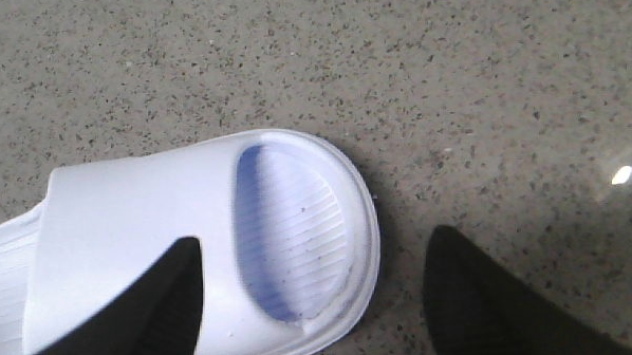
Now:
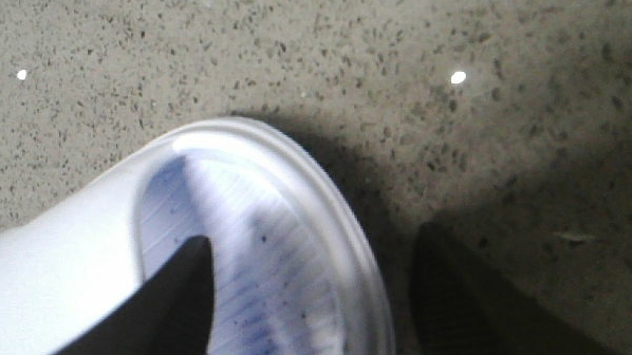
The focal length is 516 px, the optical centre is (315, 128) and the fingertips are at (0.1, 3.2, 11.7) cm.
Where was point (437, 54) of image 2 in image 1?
[438, 133]
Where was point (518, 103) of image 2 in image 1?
[479, 172]
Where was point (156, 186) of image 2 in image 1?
[244, 157]
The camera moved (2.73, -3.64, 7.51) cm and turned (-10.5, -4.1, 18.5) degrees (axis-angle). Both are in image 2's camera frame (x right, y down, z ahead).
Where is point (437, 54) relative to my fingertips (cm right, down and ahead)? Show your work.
Match in image 1: (438, 133)
Lens distortion: small
With the camera's turn undone = (438, 133) rotated by (10.5, 4.1, -18.5) degrees = (460, -9)
Parallax in y = -9 − 54 = -63 px
Pixels from centre = -9 − 128 = -137 px
Depth = (focal length × move down − pixels from centre × move ahead) ÷ parallax = (516 × (-3.64) − (-137) × 7.51) ÷ (-63) = (-1878.24 − (-1028.87)) ÷ (-63) = -849.37 ÷ (-63) = 13.5 cm
Right of the camera = (x − centre x) × depth ÷ focal length = (437 − 315) × 13.5 ÷ 516 = 3.2 cm
Down from the camera = (y − centre y) × depth ÷ focal length = (54 − 128) × 13.5 ÷ 516 = -1.9 cm
Offset = (right, down, depth) − fingertips = (3.2, -1.9, 13.5) − (0.1, 3.2, 11.7) = (3.1, -5.1, 1.8) cm
Between the fingers? no
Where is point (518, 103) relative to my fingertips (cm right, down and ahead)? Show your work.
Match in image 1: (479, 172)
Lens distortion: small
With the camera's turn undone = (479, 172) rotated by (10.5, 4.1, -18.5) degrees = (512, 16)
Parallax in y = 16 − 103 = -87 px
Pixels from centre = 16 − 128 = -112 px
Depth = (focal length × move down − pixels from centre × move ahead) ÷ parallax = (516 × (-3.64) − (-112) × 7.51) ÷ (-87) = (-1878.24 − (-841.12)) ÷ (-87) = -1037.12 ÷ (-87) = 11.9 cm
Right of the camera = (x − centre x) × depth ÷ focal length = (518 − 315) × 11.9 ÷ 516 = 4.7 cm
Down from the camera = (y − centre y) × depth ÷ focal length = (103 − 128) × 11.9 ÷ 516 = -0.6 cm
Offset = (right, down, depth) − fingertips = (4.7, -0.6, 11.9) − (0.1, 3.2, 11.7) = (4.6, -3.8, 0.2) cm
Between the fingers? no
